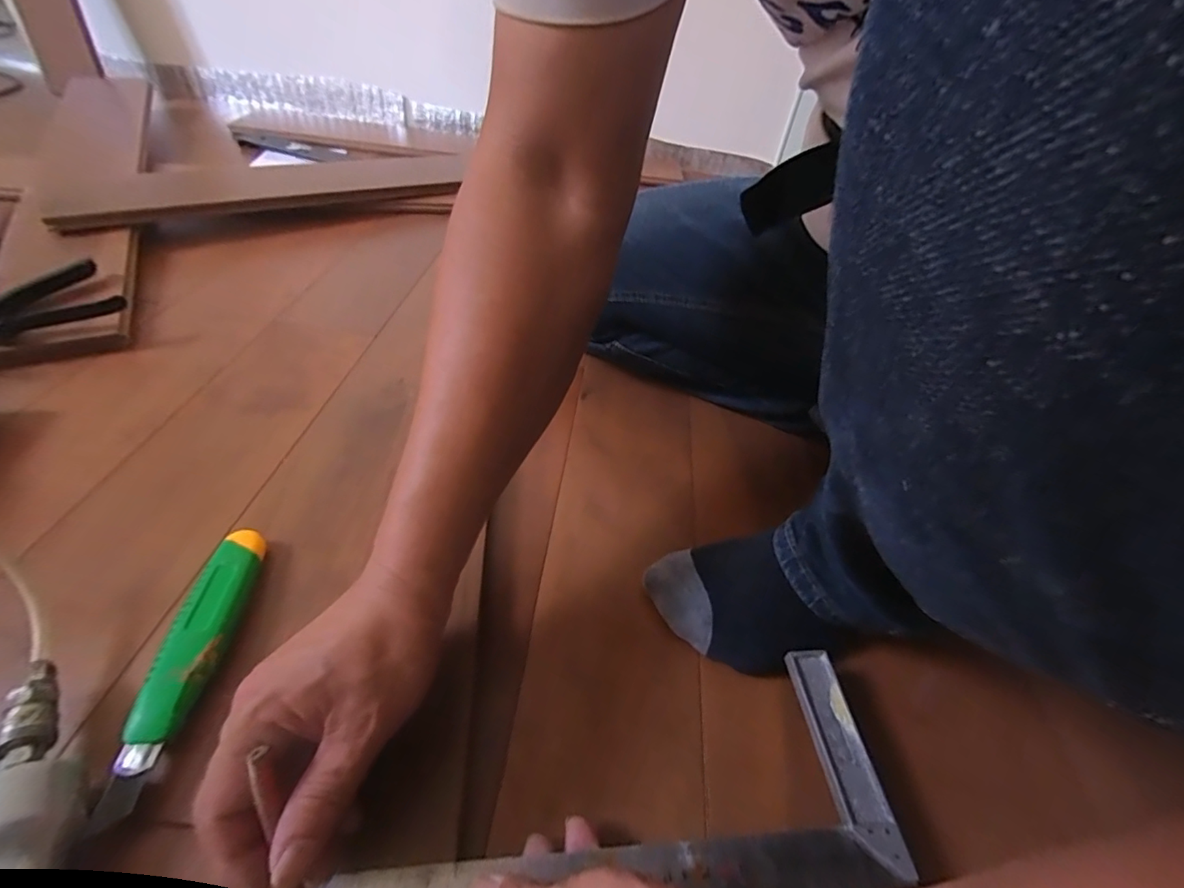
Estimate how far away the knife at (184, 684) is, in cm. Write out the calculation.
Opposite edges: (252, 530), (100, 833)
Actual size across the view ≈ 21.3 cm
Size in pixels = sqrt((252 - 100)^2 + (833 - 530)^2) = 339 px
Focal length ≈ 510 px
Distance from the camera = focal length * actual size / size in pixels = 510 * 21.3 / 339 = 32.0 cm
